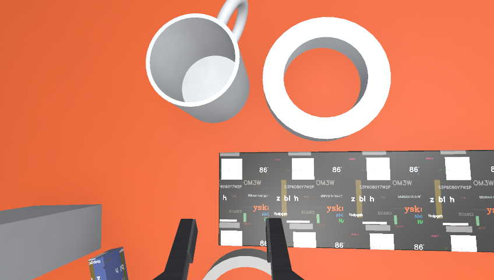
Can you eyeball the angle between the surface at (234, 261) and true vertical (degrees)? 90
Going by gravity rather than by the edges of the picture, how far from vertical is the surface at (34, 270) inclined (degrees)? 0
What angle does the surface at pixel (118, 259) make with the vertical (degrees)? 0
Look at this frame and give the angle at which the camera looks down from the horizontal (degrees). 82
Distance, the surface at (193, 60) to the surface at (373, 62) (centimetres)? 17.4
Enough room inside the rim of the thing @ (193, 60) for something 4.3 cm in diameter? yes
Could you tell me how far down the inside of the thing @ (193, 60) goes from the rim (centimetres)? 7.5
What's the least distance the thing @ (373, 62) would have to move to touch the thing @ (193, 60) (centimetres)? 1.5
